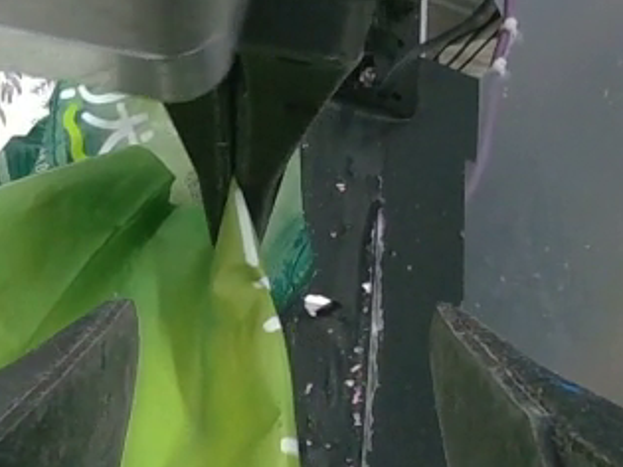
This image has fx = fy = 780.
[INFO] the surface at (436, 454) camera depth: 39.9 cm.
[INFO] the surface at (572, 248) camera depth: 48.9 cm.
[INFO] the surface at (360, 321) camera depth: 41.3 cm.
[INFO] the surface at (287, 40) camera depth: 13.1 cm.
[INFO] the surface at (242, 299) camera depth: 18.9 cm.
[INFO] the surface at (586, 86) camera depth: 55.0 cm.
